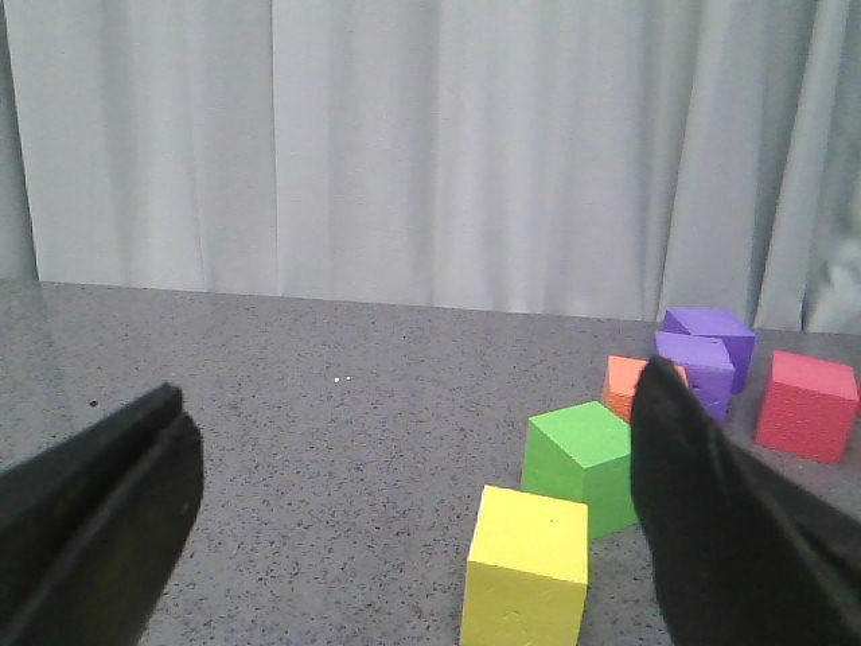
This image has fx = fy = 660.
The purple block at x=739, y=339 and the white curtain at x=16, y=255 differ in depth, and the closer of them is the purple block.
